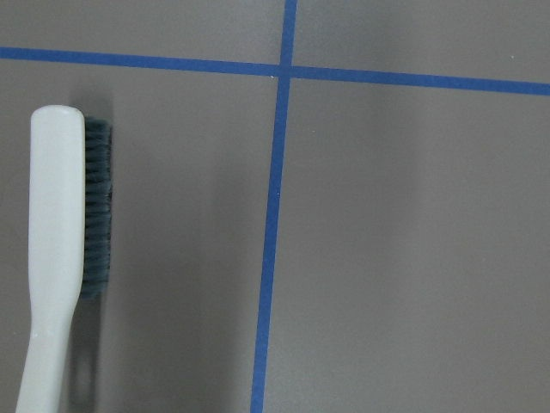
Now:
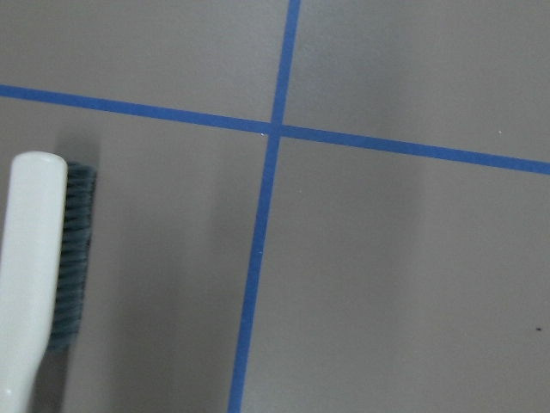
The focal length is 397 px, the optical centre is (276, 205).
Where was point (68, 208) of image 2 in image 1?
[88, 160]
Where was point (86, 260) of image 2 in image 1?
[109, 212]
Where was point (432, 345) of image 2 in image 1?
[452, 273]
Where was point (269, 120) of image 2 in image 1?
[278, 63]
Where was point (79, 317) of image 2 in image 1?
[108, 267]
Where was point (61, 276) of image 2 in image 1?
[87, 226]
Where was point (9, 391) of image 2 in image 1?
[49, 332]
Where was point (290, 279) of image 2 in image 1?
[308, 218]
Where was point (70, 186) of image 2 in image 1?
[88, 138]
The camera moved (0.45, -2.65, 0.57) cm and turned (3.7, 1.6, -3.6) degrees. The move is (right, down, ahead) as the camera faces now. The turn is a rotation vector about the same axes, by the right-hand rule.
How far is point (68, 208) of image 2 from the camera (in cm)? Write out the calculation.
In image 1: (88, 160)
Lens distortion: small
Without the rotation = (88, 160) rotated by (-3.7, -1.6, 3.6) degrees = (78, 173)
Disparity in y = 173 − 208 = -35 px
Pixels from centre = 173 − 205 = -32 px
Depth = (focal length × move down − pixels from centre × move ahead) / disparity = (397 × (-2.65) − (-32) × 0.57) / (-35) = (-1052.05 − (-18.24)) / (-35) = -1033.81 / (-35) = 29.5 cm
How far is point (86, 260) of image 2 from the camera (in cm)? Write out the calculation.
In image 1: (109, 212)
Lens distortion: small
Without the rotation = (109, 212) rotated by (-3.7, -1.6, 3.6) degrees = (94, 227)
Disparity in y = 227 − 260 = -33 px
Pixels from centre = 227 − 205 = 22 px
Depth = (focal length × move down − pixels from centre × move ahead) / disparity = (397 × (-2.65) − 22 × 0.57) / (-33) = (-1052.05 − 12.54) / (-33) = -1064.59 / (-33) = 32.3 cm
